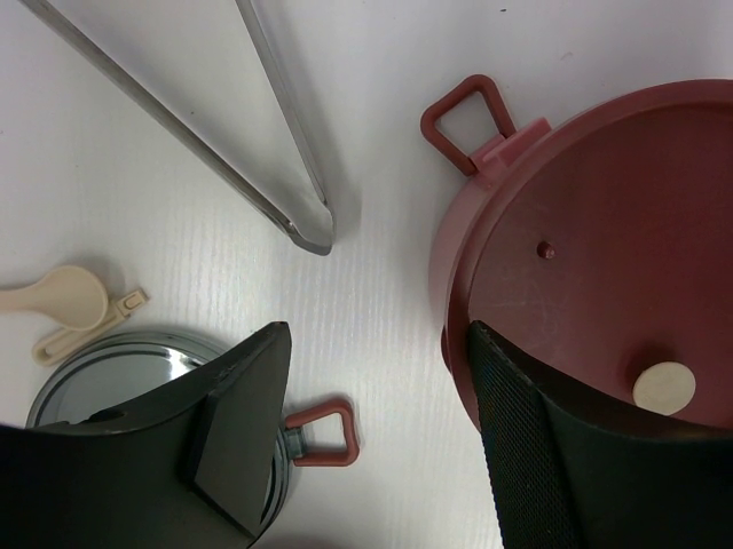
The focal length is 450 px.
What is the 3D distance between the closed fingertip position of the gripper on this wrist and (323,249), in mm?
83

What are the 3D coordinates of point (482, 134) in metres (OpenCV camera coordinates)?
(0.053, -0.068, 0.214)

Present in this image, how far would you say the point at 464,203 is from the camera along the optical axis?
205mm

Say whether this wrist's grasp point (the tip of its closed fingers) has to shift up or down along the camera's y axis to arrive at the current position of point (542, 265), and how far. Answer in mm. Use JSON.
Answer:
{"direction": "up", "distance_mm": 22}

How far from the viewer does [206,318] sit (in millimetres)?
236

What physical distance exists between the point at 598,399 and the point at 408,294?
0.492 ft

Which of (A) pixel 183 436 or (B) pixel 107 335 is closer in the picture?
(A) pixel 183 436

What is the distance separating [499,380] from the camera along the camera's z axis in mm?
109

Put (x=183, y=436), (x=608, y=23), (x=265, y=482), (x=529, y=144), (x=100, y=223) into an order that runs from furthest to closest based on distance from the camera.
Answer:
(x=100, y=223)
(x=608, y=23)
(x=529, y=144)
(x=265, y=482)
(x=183, y=436)

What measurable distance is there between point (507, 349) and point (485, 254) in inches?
1.50

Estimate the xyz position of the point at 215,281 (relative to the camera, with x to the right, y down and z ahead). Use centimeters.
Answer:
(-8.1, 0.4, 23.2)

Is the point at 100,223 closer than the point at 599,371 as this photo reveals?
No

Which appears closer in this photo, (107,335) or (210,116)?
(210,116)

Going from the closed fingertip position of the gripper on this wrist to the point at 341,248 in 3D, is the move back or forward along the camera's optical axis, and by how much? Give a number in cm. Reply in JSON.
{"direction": "forward", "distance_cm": 7.8}

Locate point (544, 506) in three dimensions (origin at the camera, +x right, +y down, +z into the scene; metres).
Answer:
(0.031, 0.042, 0.080)

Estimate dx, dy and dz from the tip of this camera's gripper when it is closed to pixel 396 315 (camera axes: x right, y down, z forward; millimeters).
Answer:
(12, 2, 84)

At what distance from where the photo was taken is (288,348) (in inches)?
5.91

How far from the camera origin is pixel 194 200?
22.4 centimetres

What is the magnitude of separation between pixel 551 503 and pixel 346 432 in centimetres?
17.8

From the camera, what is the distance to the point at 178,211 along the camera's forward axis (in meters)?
0.225

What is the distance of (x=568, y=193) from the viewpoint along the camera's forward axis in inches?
5.50

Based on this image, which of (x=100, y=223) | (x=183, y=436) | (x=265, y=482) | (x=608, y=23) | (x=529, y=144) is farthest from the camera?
(x=100, y=223)

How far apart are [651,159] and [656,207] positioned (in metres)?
0.016

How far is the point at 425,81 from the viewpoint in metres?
0.210

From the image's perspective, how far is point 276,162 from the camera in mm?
219

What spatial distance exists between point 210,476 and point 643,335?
14.2cm

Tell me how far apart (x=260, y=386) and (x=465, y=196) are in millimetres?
134
